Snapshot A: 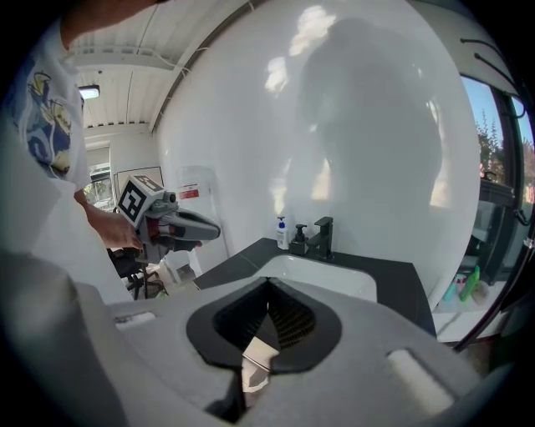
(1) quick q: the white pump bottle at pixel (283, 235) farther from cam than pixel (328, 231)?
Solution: yes
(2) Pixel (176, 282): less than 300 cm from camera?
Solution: yes
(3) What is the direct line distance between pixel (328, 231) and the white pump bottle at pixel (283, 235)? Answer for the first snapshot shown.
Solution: ~21.1 cm
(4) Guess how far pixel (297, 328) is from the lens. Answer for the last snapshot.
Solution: The camera is 6.5 cm from pixel (297, 328).
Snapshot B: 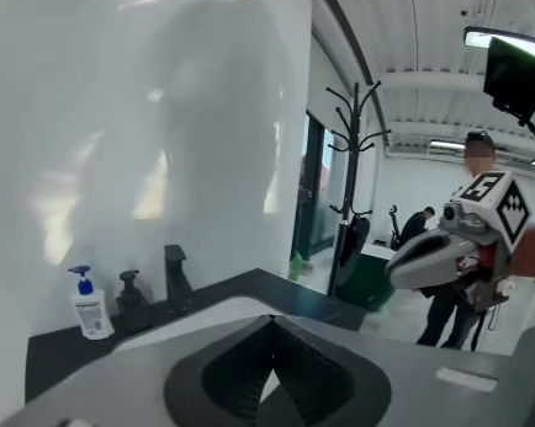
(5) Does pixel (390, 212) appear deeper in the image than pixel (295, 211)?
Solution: yes
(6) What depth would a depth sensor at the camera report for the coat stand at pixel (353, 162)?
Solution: The depth is 88.4 cm.
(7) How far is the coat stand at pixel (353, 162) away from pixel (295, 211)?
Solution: Approximately 39.1 cm.
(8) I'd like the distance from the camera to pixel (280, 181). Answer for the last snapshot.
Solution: I'd estimate 85.3 cm.
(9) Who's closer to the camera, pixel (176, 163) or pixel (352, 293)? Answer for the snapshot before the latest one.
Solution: Pixel (352, 293), by the look of it.
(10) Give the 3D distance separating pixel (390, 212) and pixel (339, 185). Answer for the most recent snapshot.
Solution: It's about 149.0 cm.
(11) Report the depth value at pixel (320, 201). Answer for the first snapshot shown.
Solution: 53.0 cm from the camera.
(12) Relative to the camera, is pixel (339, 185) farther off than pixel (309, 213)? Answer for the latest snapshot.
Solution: yes
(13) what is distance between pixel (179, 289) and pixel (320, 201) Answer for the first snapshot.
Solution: Just about 179.8 cm.
